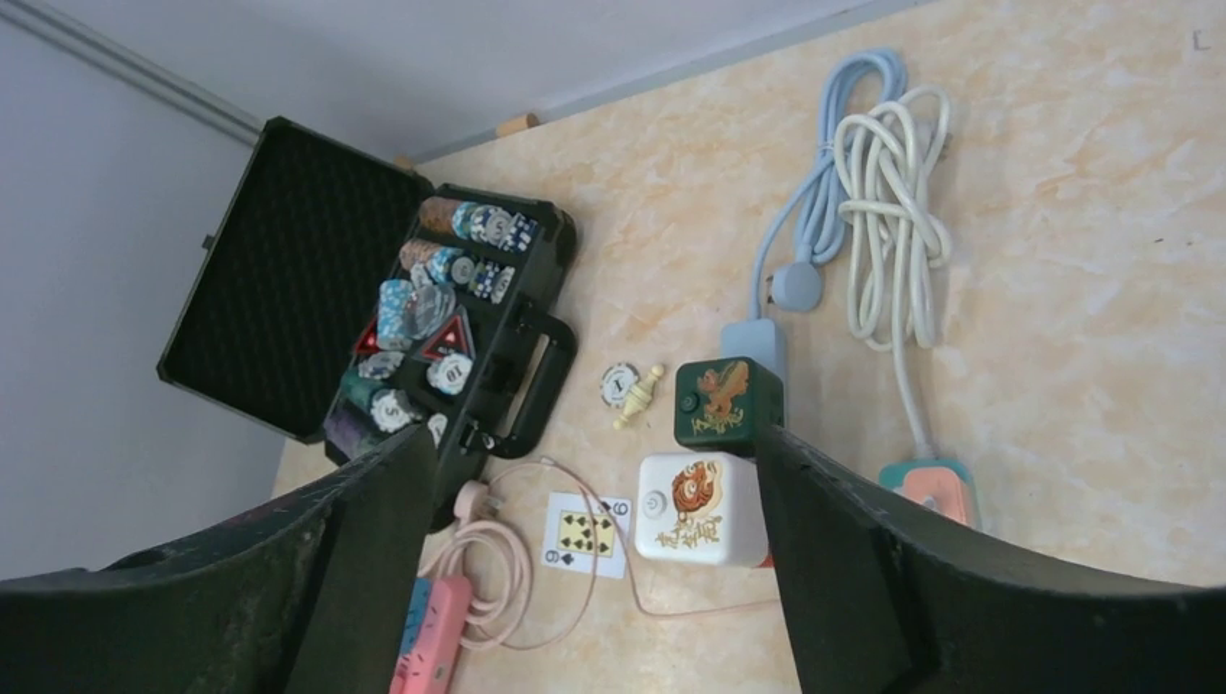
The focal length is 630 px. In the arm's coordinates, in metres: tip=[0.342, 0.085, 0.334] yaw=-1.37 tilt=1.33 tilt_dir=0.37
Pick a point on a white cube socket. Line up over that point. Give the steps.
White cube socket: at (700, 524)
Going straight down, the gripper lands at: (893, 548)
Gap right in the image ≈ -0.062 m
Gap up in the image ≈ 0.005 m
Image right, in the arm's axes = (cos(yaw), sin(yaw)) = (cos(-1.37), sin(-1.37)) = (0.199, -0.980)
Image up, in the arm's axes = (-sin(yaw), cos(yaw)) = (0.980, 0.199)
Move = gap right * image right + gap up * image up = -0.062 * (0.199, -0.980) + 0.005 * (0.980, 0.199) = (-0.007, 0.062) m
Goal = tip + move = (0.342, 0.085) + (-0.007, 0.062) = (0.335, 0.147) m
Distance to move = sqrt((-0.007)^2 + 0.062^2) = 0.062 m
Lined up to begin with (within 0.02 m)? 0.062 >= 0.02, so no
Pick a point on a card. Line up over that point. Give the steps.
Card: at (576, 538)
Going straight down, the gripper lands at: (893, 548)
Gap right in the image ≈ -0.253 m
Gap up in the image ≈ 0.024 m
Image right, in the arm's axes = (cos(yaw), sin(yaw)) = (cos(-1.37), sin(-1.37)) = (0.199, -0.980)
Image up, in the arm's axes = (-sin(yaw), cos(yaw)) = (0.980, 0.199)
Move = gap right * image right + gap up * image up = -0.253 * (0.199, -0.980) + 0.024 * (0.980, 0.199) = (-0.027, 0.253) m
Goal = tip + move = (0.342, 0.085) + (-0.027, 0.253) = (0.315, 0.338) m
Distance to move = sqrt((-0.027)^2 + 0.253^2) = 0.254 m
Lined up to begin with (within 0.02 m)? 0.254 >= 0.02, so no
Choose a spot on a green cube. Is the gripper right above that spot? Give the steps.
Green cube: at (729, 391)
Going straight down, the gripper lands at: (893, 548)
Gap right in the image ≈ -0.064 m
Gap up in the image ≈ 0.093 m
Image right, in the arm's axes = (cos(yaw), sin(yaw)) = (cos(-1.37), sin(-1.37)) = (0.199, -0.980)
Image up, in the arm's axes = (-sin(yaw), cos(yaw)) = (0.980, 0.199)
Move = gap right * image right + gap up * image up = -0.064 * (0.199, -0.980) + 0.093 * (0.980, 0.199) = (0.078, 0.081) m
Goal = tip + move = (0.342, 0.085) + (0.078, 0.081) = (0.420, 0.166) m
Distance to move = sqrt(0.078^2 + 0.081^2) = 0.112 m
Lined up (within 0.02 m)? 0.112 >= 0.02, so no
